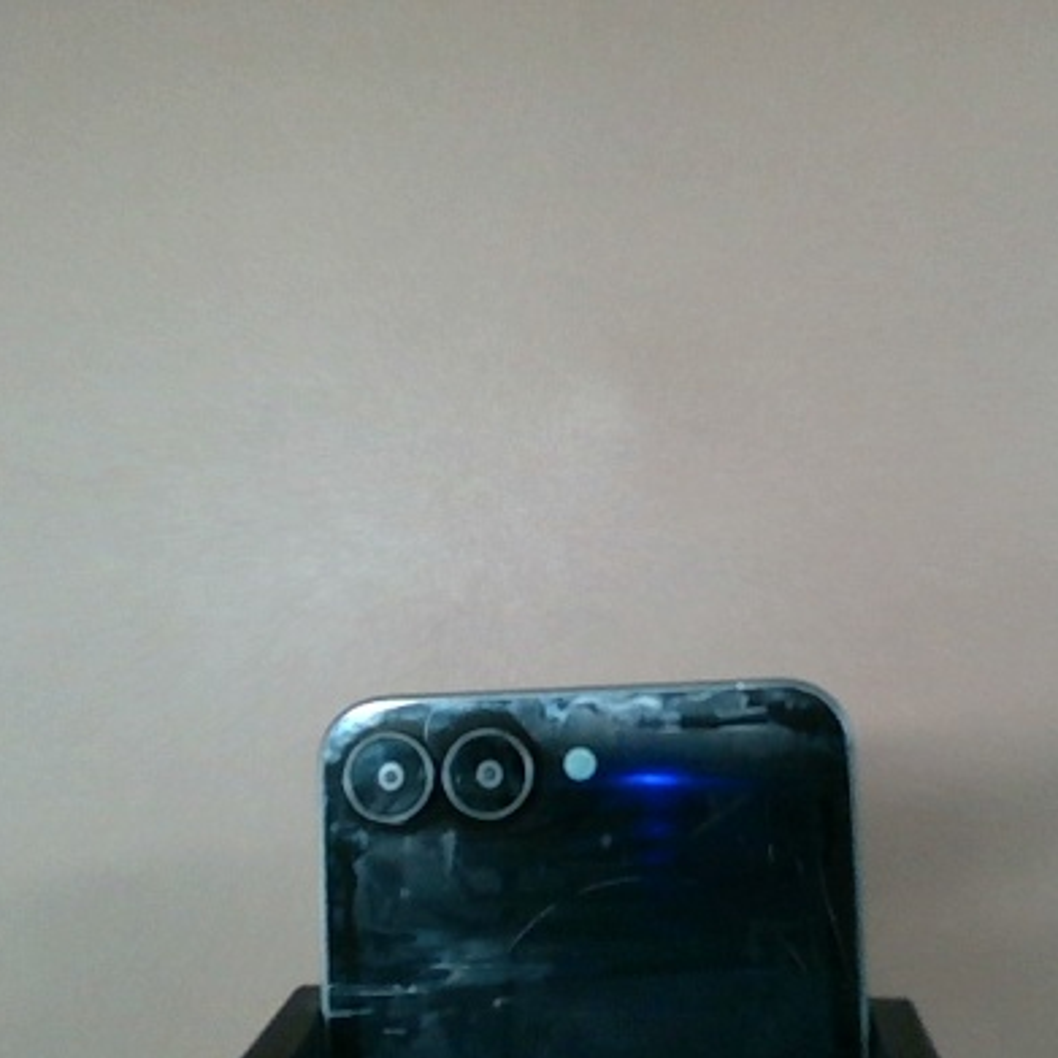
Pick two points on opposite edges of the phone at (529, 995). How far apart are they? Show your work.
Actual span ~ 7.4 cm
Edge pixels: (325, 1000), (861, 988)
Span in the image = sqrt((861 - 325)**2 + (1000 - 988)**2) = 536 px
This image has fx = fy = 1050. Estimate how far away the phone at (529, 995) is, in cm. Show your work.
Distance = focal length * actual span / span in the image = 1050 * 7.4 / 536 = 14.5 cm
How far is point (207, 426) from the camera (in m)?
0.303
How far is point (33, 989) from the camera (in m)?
0.299
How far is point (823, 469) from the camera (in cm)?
31.2
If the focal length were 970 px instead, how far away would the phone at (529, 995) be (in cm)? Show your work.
Distance = focal length * actual span / span in the image = 970 * 7.4 / 536 = 13.4 cm
